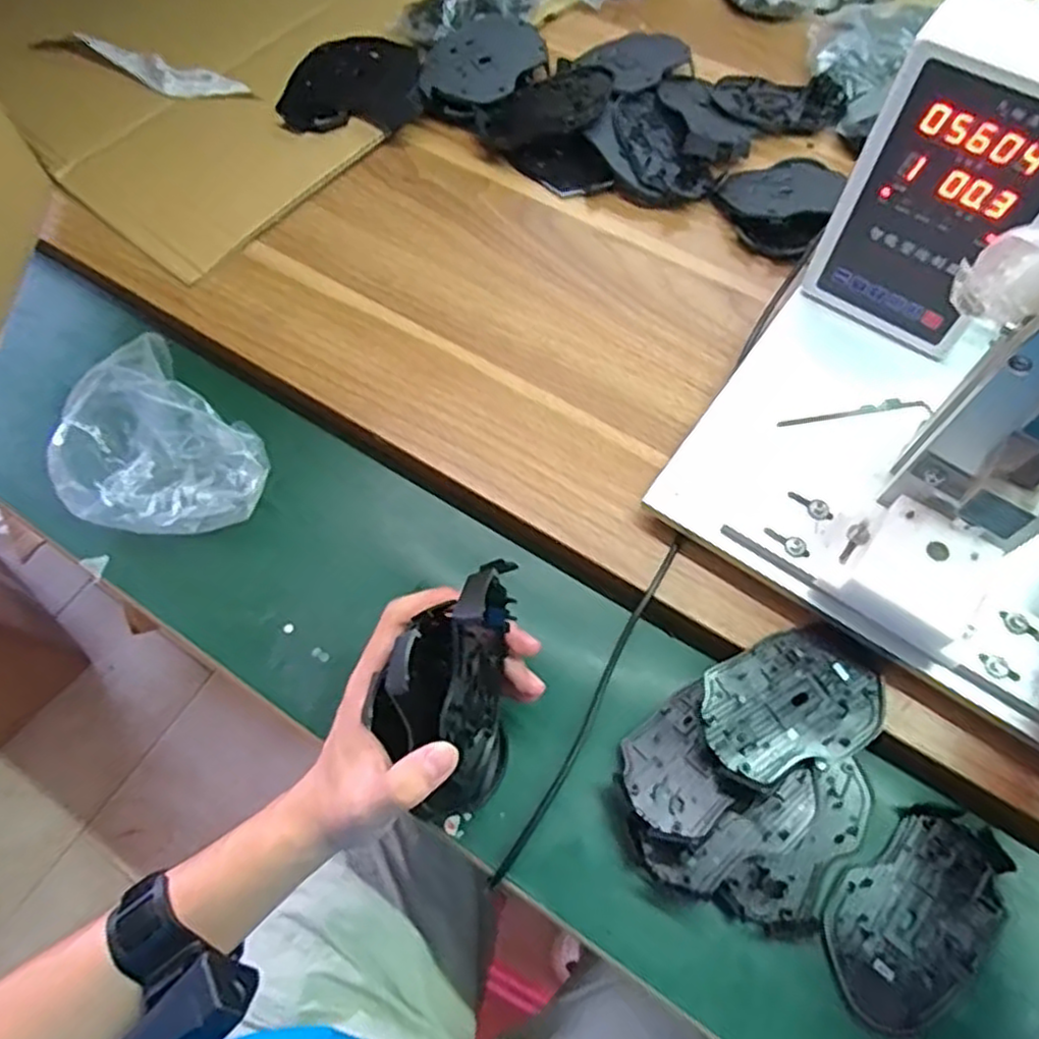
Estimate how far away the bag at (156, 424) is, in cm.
48.6
